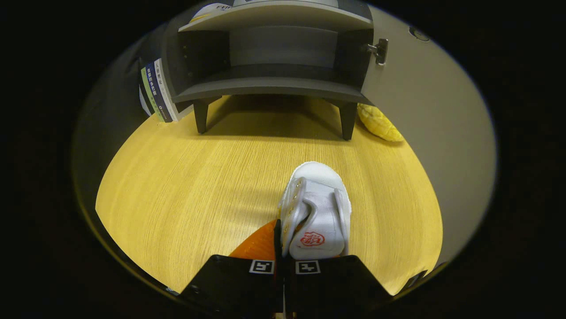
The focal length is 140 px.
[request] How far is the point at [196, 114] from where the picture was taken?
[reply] It's 25.2 centimetres away.
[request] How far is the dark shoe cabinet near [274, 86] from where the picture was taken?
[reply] It's 17.2 centimetres away.
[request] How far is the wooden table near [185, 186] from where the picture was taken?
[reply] It's 19.8 centimetres away.
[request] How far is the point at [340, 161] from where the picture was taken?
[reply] It's 24.3 centimetres away.
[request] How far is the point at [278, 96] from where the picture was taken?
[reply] It's 39.3 centimetres away.
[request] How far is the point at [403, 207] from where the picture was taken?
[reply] It's 18.1 centimetres away.
